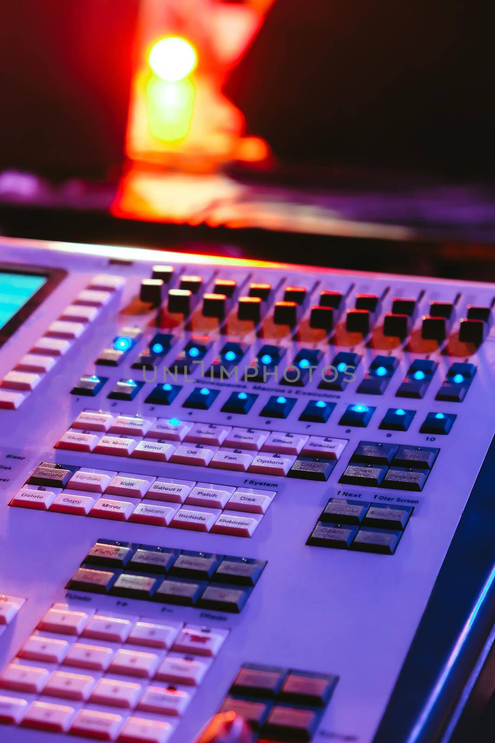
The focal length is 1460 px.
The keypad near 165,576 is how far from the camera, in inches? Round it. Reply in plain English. The keypad near 165,576 lies at roughly 22 inches from the camera.
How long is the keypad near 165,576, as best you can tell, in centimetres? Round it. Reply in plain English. The object referred to as the keypad near 165,576 is roughly 7 centimetres long.
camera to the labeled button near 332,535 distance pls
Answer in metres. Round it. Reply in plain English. The z-distance from the camera to the labeled button near 332,535 is 0.57 metres.
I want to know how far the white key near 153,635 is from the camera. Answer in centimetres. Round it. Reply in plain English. The white key near 153,635 appears at a camera distance of 54 centimetres.
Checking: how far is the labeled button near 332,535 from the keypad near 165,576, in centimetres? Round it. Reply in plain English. The real-world distance between the labeled button near 332,535 and the keypad near 165,576 is approximately 7 centimetres.
